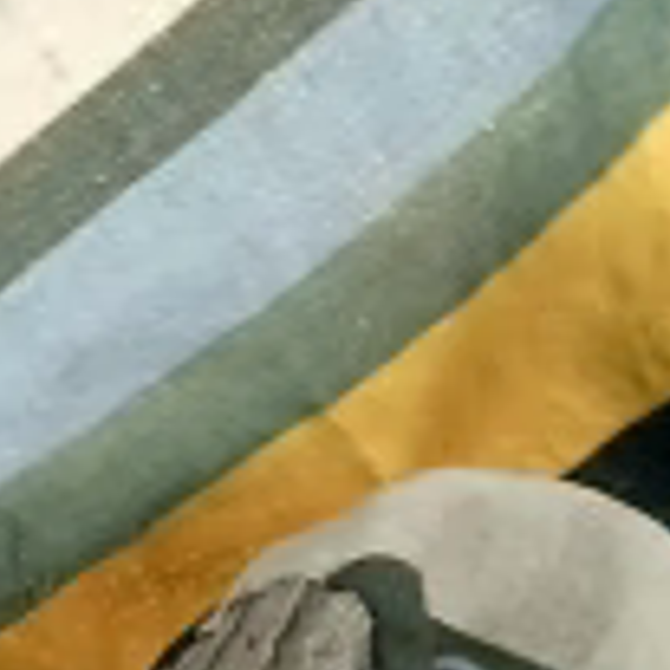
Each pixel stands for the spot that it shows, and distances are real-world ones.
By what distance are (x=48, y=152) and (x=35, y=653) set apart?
0.07 m

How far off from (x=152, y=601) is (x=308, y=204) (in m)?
0.06

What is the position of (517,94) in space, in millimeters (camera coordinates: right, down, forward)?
(24, -32, 202)

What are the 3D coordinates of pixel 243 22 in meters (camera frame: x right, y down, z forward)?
(-0.012, -0.042, 0.207)

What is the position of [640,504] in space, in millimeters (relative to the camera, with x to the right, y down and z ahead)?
(42, 23, 205)

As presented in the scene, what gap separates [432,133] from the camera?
0.676 ft

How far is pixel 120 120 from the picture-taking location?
0.685 ft

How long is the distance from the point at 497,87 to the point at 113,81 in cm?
5.2

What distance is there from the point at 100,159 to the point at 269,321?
0.105ft

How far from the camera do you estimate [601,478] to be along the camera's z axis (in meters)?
0.20

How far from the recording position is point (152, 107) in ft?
0.68

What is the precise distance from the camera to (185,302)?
21.2 centimetres

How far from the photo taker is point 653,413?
0.20 metres

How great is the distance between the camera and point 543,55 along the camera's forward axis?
0.20 meters

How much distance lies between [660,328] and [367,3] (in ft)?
0.19

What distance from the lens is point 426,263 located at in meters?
0.21

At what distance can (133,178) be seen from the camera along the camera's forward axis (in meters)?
0.21
